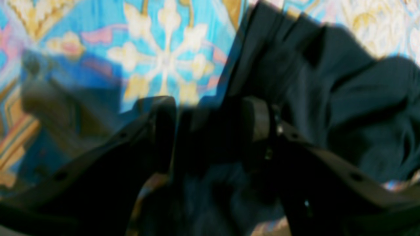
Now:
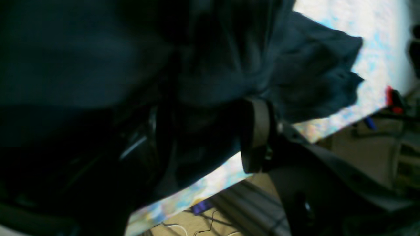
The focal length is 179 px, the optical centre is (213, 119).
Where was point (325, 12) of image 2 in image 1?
out of view
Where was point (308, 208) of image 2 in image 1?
on the gripper
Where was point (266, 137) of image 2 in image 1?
on the gripper
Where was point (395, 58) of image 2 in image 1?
out of view
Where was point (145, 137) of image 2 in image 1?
on the gripper
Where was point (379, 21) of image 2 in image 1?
out of view
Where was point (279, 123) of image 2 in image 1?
on the gripper
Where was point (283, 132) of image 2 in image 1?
on the gripper
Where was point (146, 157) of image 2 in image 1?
on the gripper
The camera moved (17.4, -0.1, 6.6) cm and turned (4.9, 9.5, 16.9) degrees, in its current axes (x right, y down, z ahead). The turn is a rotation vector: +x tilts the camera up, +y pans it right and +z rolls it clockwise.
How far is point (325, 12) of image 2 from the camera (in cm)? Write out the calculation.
In image 1: out of view, so can't triangulate
Estimated depth ≈ 27.4 cm
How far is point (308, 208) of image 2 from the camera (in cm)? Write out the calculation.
In image 1: it moves with the camera, so can't triangulate
Estimated depth ≈ 6.8 cm
